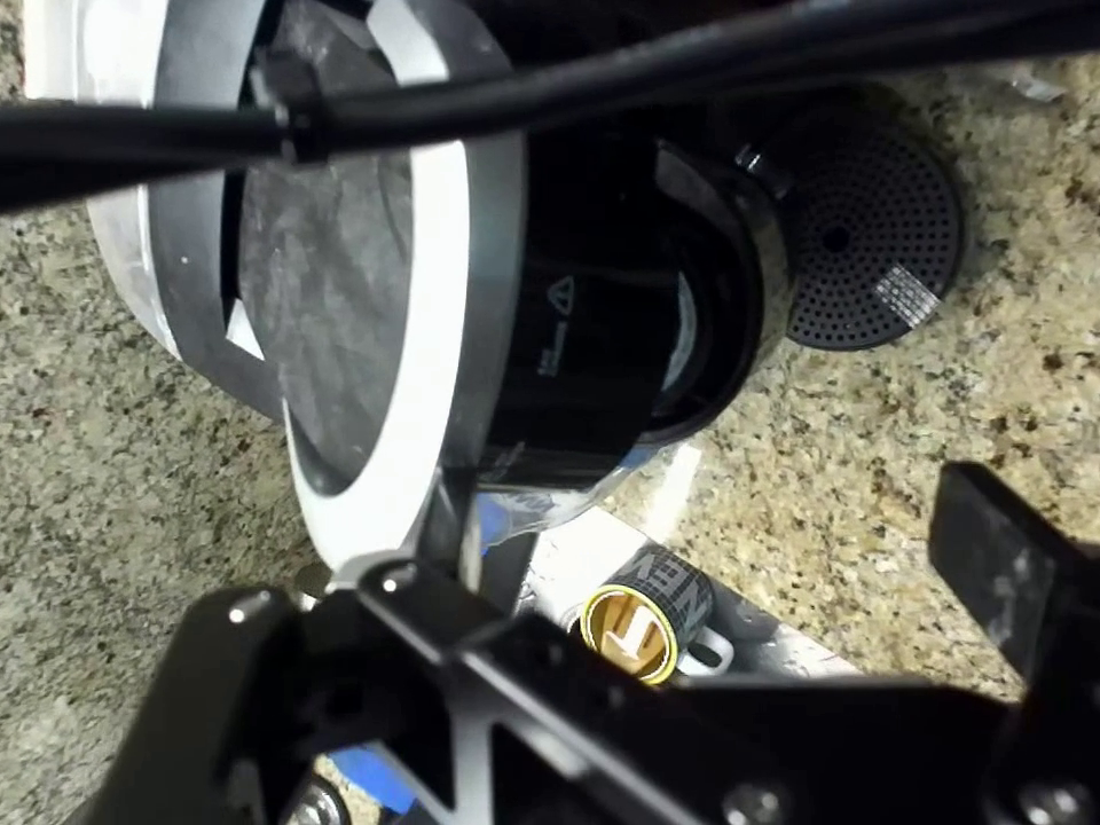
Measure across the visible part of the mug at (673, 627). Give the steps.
Physical size ~ 13.5 cm
Edges: (604, 583), (729, 664)
Apparent size = sqrt((729 - 604)**2 + (664 - 583)**2) = 149 px
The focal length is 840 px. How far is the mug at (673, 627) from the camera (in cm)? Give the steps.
Depth = focal length * physical size / apparent size = 840 * 13.5 / 149 = 76.1 cm
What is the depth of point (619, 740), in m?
0.079
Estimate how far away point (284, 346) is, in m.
0.255
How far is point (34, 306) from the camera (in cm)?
44.1
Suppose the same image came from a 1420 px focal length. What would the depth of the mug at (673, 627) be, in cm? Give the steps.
Depth = focal length * physical size / apparent size = 1420 * 13.5 / 149 = 128.7 cm
